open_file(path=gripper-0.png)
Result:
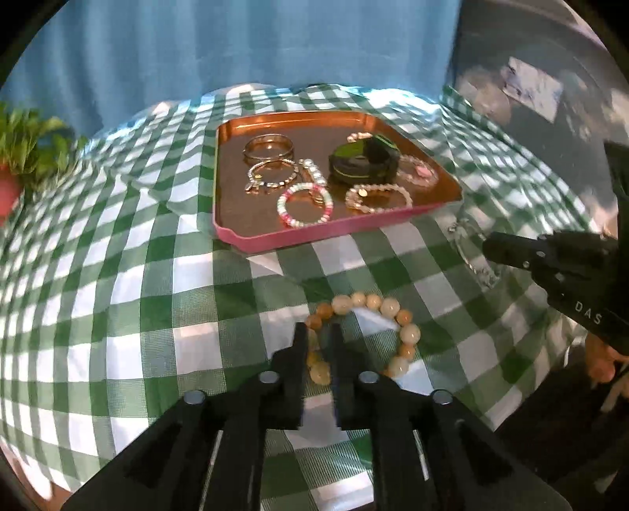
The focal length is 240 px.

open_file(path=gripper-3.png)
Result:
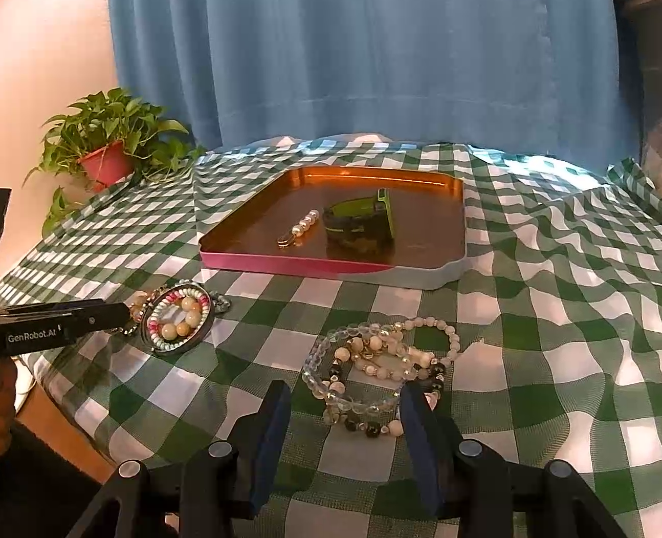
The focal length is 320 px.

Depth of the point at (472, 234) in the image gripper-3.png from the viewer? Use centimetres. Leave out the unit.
28.5
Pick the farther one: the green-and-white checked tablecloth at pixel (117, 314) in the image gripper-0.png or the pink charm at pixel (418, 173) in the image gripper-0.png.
pink charm
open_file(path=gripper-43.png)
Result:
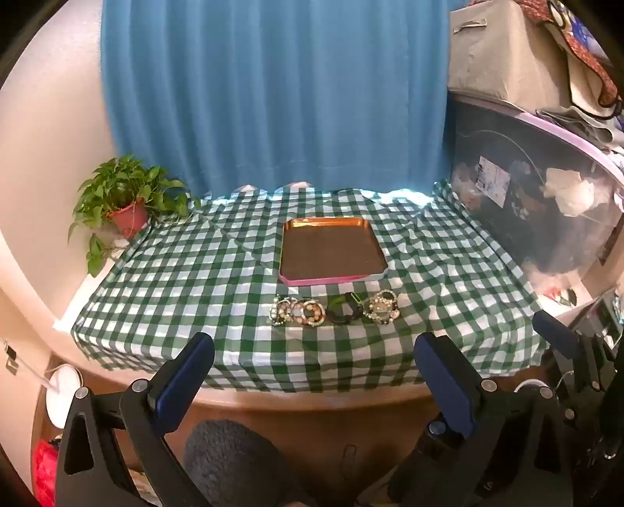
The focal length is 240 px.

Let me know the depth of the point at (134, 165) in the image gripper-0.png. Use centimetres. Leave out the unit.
25.3
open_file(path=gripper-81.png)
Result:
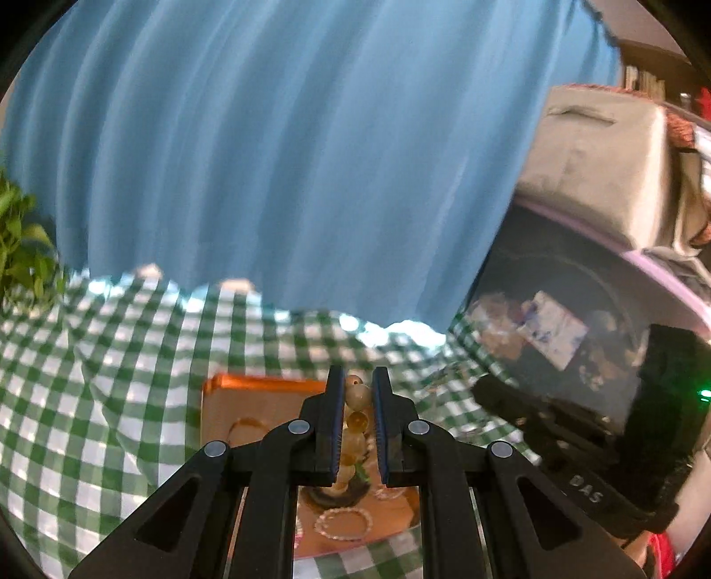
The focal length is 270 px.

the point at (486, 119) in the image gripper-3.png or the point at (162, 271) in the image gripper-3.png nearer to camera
point at (162, 271) in the image gripper-3.png
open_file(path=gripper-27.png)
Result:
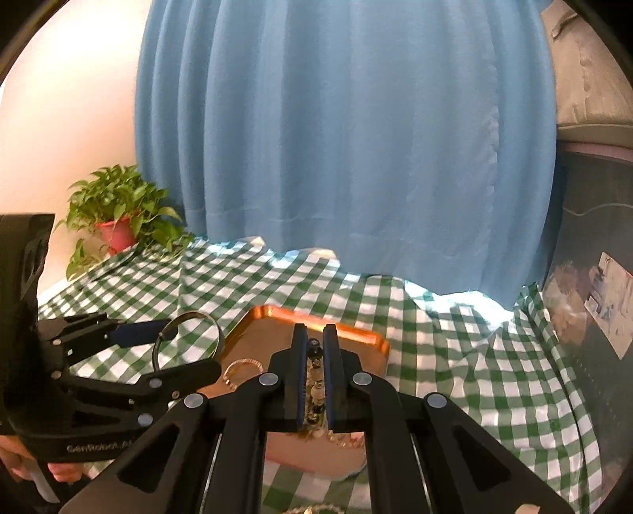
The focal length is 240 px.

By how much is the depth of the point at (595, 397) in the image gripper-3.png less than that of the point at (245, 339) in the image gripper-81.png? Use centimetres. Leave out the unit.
32.6
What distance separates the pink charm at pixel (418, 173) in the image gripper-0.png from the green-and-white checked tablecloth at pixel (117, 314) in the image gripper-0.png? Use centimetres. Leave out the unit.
32.8
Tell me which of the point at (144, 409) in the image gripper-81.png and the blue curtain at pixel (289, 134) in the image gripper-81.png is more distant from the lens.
blue curtain at pixel (289, 134) in the image gripper-81.png
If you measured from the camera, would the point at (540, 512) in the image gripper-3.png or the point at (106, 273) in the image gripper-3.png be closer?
point at (540, 512) in the image gripper-3.png
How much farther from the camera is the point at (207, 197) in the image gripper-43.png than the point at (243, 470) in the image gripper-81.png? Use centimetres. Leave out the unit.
78.7
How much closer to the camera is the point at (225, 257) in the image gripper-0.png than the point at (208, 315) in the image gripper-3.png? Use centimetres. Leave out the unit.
4.5
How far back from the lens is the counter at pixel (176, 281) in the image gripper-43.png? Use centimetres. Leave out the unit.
54.0
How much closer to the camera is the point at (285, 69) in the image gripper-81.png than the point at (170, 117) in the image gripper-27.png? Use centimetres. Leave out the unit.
21.9
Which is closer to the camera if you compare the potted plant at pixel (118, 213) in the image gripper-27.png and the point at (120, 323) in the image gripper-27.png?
point at (120, 323) in the image gripper-27.png
